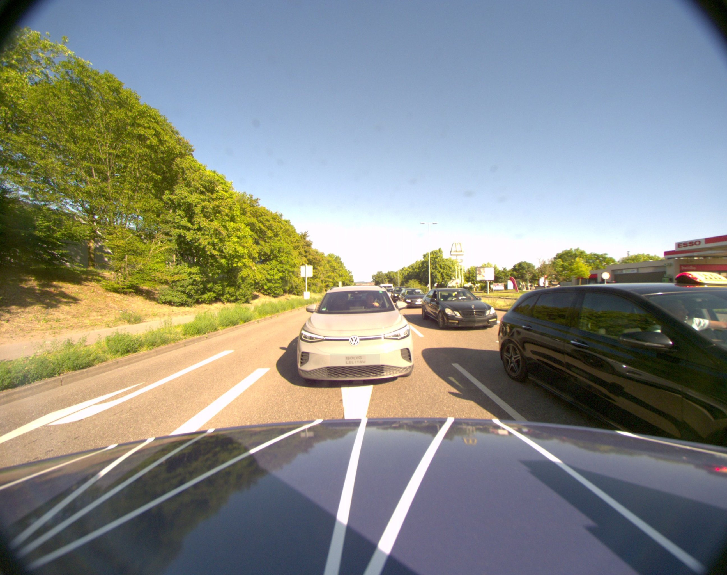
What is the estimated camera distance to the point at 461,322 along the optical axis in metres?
8.52

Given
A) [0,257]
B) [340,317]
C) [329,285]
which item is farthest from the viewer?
[329,285]

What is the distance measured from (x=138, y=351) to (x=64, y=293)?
8.77m

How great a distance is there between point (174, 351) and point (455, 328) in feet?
28.2

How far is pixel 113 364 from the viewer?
5671 millimetres

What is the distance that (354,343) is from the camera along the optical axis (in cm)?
370

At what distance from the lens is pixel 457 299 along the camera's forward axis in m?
10.8

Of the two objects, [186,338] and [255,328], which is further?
[255,328]

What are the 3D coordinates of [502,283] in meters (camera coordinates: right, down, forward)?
(33.94, -1.76, 62.93)

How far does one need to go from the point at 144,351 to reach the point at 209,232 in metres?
9.74

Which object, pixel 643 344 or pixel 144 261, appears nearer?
pixel 643 344

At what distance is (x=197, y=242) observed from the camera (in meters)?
13.9

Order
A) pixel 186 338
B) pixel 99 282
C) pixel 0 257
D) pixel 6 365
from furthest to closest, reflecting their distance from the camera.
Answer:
pixel 99 282
pixel 0 257
pixel 186 338
pixel 6 365

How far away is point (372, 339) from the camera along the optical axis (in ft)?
12.3

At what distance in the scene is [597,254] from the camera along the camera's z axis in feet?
203

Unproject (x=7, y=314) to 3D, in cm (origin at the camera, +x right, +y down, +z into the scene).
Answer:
(-1167, 78, 834)

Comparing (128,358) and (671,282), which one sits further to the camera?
(671,282)

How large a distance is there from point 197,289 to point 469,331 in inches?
600

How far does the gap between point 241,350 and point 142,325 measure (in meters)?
6.98

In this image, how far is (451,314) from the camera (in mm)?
8644

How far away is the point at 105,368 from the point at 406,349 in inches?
252

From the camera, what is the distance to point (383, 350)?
3.62m

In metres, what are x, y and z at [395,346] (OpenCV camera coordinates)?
(0.47, 0.87, 3.96)
